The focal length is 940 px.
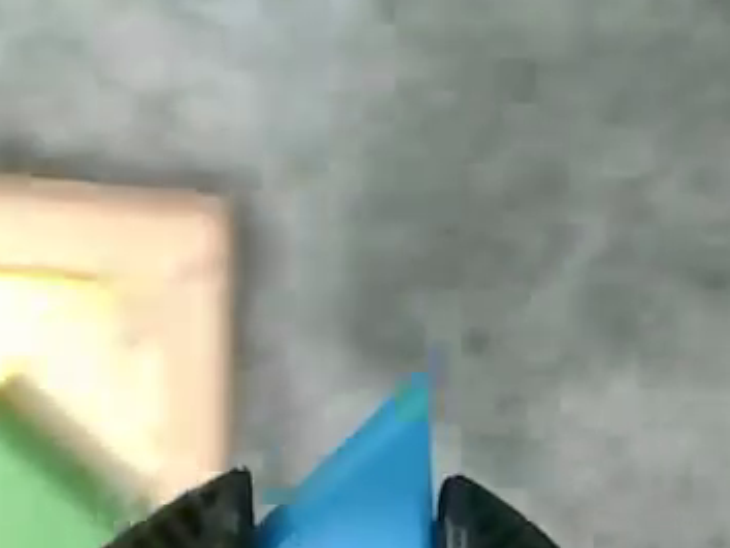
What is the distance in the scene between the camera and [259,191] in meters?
0.129

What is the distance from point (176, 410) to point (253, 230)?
0.093ft

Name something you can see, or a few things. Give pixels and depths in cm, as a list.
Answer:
- blue triangle (360, 544): 11.3 cm

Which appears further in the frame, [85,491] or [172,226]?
[85,491]

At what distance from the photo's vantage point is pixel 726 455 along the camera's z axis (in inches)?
5.75

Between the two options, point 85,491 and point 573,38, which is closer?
point 573,38

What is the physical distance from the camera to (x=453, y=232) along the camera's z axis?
5.14 inches

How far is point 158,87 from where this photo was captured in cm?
12.3

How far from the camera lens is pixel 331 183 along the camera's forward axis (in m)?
0.128

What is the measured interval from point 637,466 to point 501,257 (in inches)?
1.68

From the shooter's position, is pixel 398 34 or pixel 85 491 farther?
pixel 85 491

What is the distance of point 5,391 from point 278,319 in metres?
0.043

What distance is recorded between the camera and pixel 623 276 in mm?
133

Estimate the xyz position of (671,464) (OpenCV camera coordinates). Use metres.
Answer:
(0.047, 0.030, 0.147)

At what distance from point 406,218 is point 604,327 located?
0.109 ft

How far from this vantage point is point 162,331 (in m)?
0.128

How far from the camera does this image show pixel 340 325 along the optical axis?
13.7cm

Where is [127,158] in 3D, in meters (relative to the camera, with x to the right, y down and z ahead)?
(-0.032, -0.016, 0.127)
